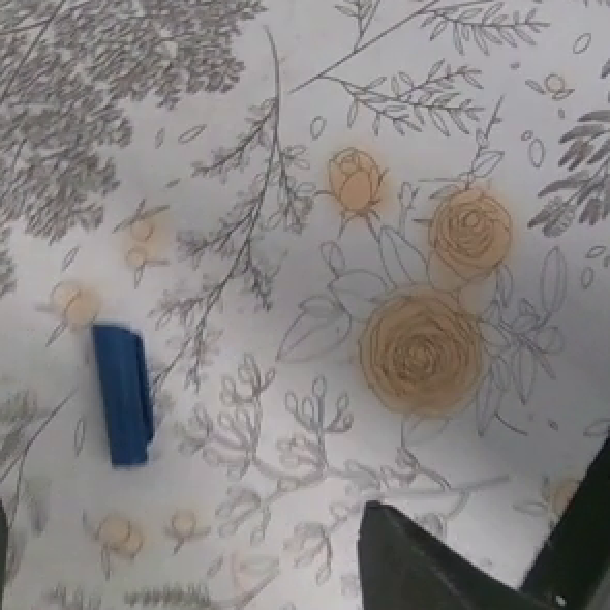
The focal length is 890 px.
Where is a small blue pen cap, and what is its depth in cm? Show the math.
Location: (118, 344)
Opposite edges: (116, 324), (136, 463)
Size in the image = sqrt((136 - 116)^2 + (463 - 324)^2) = 140 px
Actual size ≈ 4.0 cm
Distance = focal length * actual size / size in the image = 890 * 4.0 / 140 = 25.4 cm
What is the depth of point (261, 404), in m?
0.263
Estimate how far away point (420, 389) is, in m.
0.267
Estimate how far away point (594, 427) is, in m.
0.272
